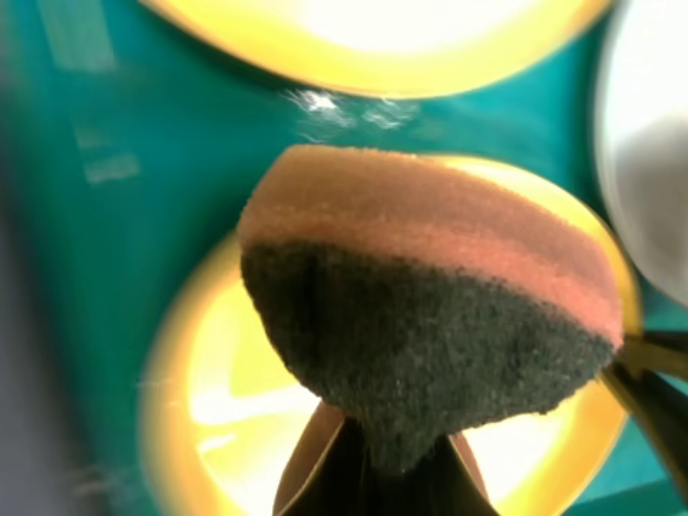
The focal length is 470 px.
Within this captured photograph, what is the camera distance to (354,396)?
0.075 m

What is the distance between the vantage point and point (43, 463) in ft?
0.545

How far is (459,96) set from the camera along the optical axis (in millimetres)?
154

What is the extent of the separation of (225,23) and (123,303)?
9.1 centimetres

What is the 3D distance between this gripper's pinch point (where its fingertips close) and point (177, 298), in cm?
9.1

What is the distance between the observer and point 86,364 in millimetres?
159

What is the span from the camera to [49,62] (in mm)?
134

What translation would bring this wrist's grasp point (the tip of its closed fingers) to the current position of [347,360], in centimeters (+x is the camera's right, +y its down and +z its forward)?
(-0.8, -1.7, -1.9)

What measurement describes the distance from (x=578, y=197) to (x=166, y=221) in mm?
148

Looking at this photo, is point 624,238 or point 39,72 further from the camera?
point 624,238

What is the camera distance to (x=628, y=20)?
0.485 ft

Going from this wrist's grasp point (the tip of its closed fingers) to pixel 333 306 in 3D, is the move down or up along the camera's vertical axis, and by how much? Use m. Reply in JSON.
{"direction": "up", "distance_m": 0.026}

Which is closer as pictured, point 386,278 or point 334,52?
point 386,278

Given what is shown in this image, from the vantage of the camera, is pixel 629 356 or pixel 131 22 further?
pixel 629 356

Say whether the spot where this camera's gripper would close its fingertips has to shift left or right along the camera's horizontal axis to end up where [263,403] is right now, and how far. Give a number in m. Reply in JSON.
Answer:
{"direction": "left", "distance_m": 0.038}

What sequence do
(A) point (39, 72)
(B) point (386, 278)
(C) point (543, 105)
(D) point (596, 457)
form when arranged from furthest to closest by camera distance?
(D) point (596, 457)
(C) point (543, 105)
(A) point (39, 72)
(B) point (386, 278)

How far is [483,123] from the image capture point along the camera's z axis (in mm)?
158

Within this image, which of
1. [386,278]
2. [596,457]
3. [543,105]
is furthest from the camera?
[596,457]

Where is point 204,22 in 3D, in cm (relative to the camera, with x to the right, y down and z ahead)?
(-3.8, -6.5, 13.3)

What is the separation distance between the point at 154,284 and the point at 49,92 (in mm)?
61

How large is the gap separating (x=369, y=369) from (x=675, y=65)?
0.166 meters

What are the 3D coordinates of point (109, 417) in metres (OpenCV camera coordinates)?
(-0.079, 0.054, 0.166)

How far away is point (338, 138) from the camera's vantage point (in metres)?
0.152

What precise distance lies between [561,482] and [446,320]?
0.193 m

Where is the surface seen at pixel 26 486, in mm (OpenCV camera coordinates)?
(-107, 77, 167)

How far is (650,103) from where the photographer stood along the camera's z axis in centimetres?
15.9

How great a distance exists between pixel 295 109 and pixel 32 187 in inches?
3.09
